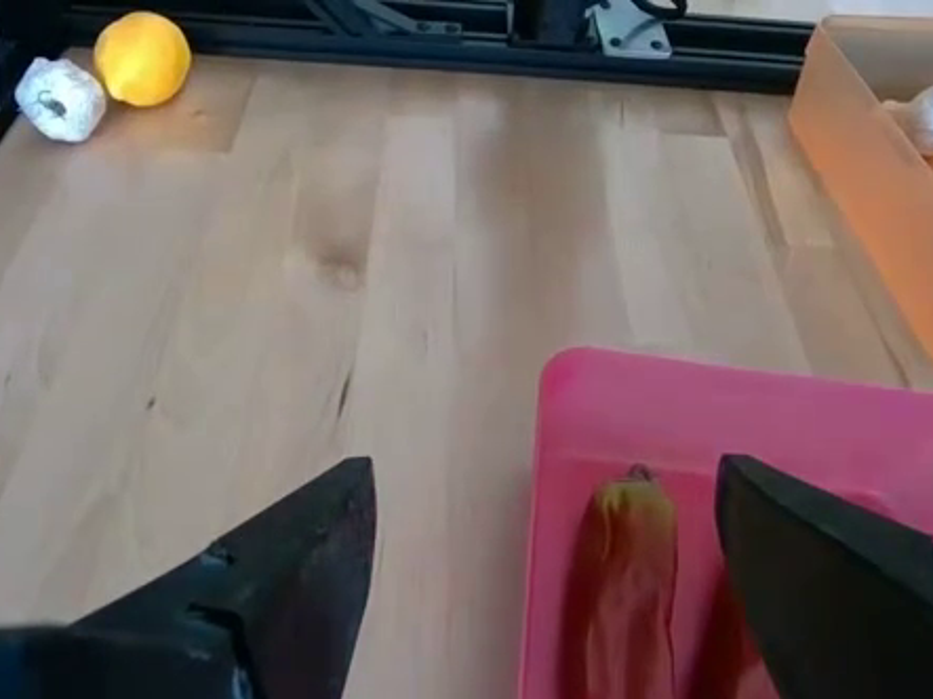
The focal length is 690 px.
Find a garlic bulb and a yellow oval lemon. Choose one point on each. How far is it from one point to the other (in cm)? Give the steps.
Garlic bulb: at (62, 95), depth ≈ 40.0 cm
Yellow oval lemon: at (142, 53), depth ≈ 42.2 cm
Offset across the image ≈ 5.1 cm
Depth offset = 42.2 - 40.0 = 2.2 cm
Distance = sqrt(offset across the image^2 + depth offset^2) = sqrt(5.1^2 + 2.2^2) = 5.6 cm
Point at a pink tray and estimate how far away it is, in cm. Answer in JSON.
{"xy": [881, 445], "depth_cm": 28.7}
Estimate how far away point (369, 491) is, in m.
0.106
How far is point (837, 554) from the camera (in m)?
0.075
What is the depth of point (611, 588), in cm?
24.7
